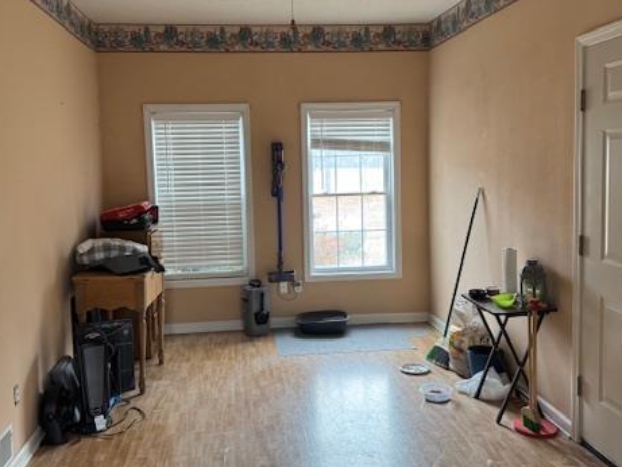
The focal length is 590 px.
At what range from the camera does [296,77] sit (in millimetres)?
5072

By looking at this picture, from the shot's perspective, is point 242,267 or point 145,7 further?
point 242,267

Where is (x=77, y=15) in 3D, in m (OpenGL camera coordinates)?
(-1.72, 1.61, -4.22)

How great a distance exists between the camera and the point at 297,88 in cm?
509

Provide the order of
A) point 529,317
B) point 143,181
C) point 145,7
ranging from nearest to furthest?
point 529,317, point 145,7, point 143,181

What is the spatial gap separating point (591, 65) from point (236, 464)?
2658 millimetres

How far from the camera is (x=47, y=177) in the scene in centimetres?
347

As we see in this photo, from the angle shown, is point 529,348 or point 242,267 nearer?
point 529,348

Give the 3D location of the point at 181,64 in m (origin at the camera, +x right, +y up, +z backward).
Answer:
(-1.10, 1.44, -4.91)

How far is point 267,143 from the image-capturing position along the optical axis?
16.8ft

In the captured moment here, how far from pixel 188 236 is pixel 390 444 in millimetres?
2693

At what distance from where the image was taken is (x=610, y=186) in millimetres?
2824

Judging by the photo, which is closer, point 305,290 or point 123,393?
point 123,393

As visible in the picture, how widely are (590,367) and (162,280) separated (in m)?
3.05

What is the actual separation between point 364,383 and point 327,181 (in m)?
1.93

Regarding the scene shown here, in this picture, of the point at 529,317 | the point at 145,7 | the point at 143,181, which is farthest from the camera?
the point at 143,181

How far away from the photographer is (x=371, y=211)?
5366 millimetres

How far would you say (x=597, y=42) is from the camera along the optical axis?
2844 mm

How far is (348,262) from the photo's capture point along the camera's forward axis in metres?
5.39

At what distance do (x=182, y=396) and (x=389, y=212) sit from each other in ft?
8.18

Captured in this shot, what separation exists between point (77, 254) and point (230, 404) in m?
1.43

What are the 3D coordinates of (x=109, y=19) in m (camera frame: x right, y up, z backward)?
(-1.60, 1.70, -4.56)

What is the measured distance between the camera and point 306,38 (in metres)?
5.02
